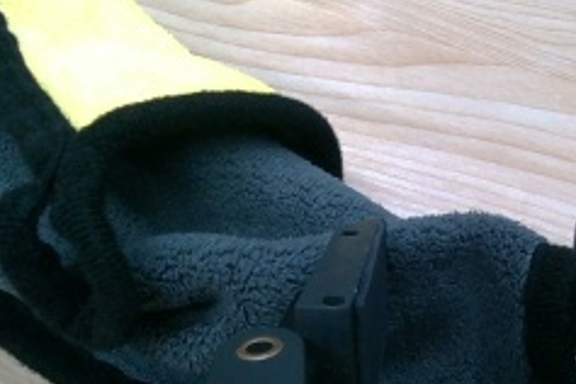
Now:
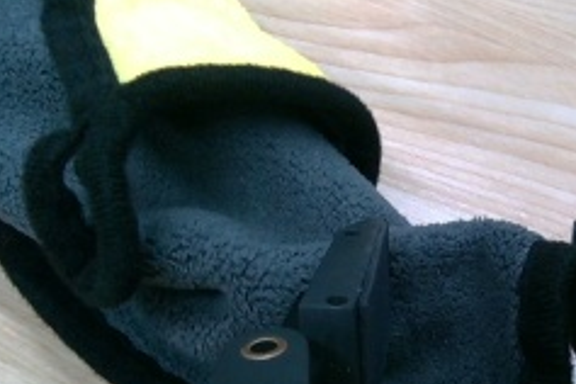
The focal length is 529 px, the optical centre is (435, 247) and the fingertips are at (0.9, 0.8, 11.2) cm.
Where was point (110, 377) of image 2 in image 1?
out of view
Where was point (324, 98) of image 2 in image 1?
[282, 113]
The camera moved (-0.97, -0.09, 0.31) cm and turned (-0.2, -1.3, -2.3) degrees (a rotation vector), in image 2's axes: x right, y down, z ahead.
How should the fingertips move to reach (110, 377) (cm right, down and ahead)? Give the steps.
Match in image 1: out of view, so can't triangulate
Depth ~ 10.8 cm
Right of the camera = (x - centre x) * depth / focal length = (110 - 435) * 10.8 / 529 = -6.6 cm
Down from the camera = (y - centre y) * depth / focal length = (377 - 247) * 10.8 / 529 = 2.7 cm
Offset = (right, down, depth) - fingertips = (-6.6, 2.7, 10.8) - (0.9, 0.8, 11.2) = (-7.5, 1.9, -0.4) cm
Between the fingers? no
